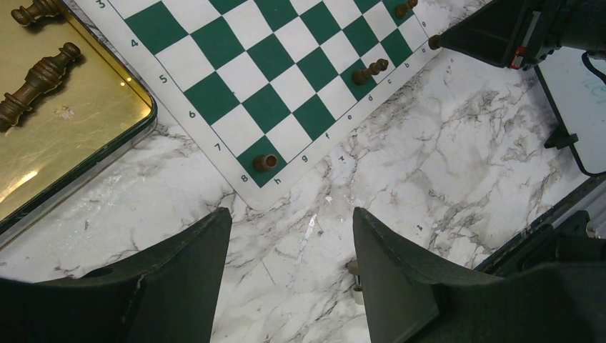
Prompt: Okay, the spot at 69,264 versus the spot at 361,36: which one's closer to the camera?
(1) the spot at 361,36
(2) the spot at 69,264
Response: 2

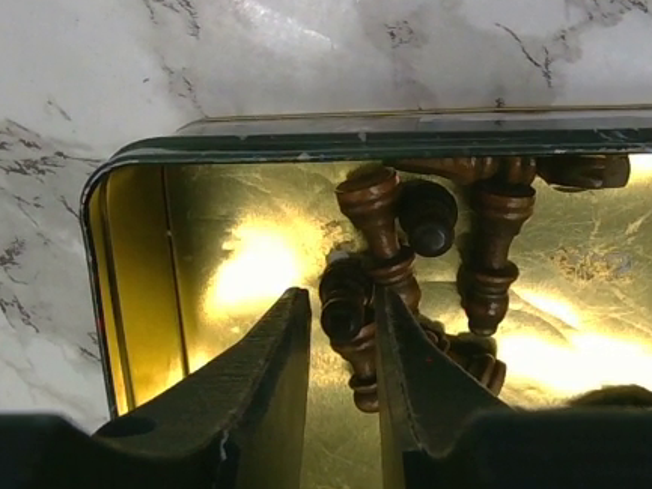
Prompt: Okay, the spot at 575,131 versus the spot at 234,406: which one's closer to the camera?
(1) the spot at 575,131
(2) the spot at 234,406
Response: 2

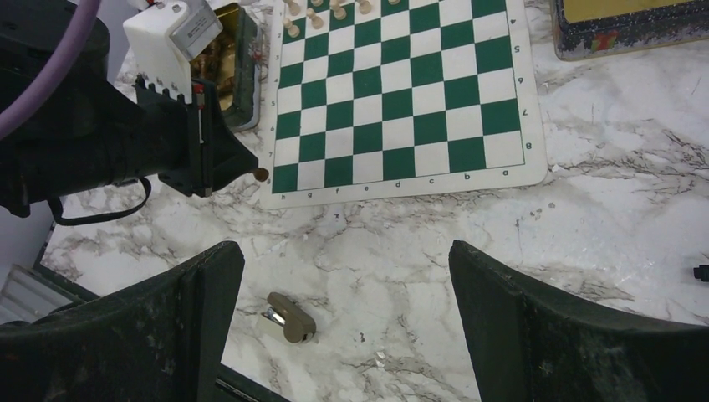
Prompt: Okay, the spot at 121,348 versus the spot at 86,228: which one's closer to the camera?
(1) the spot at 121,348
(2) the spot at 86,228
Response: 1

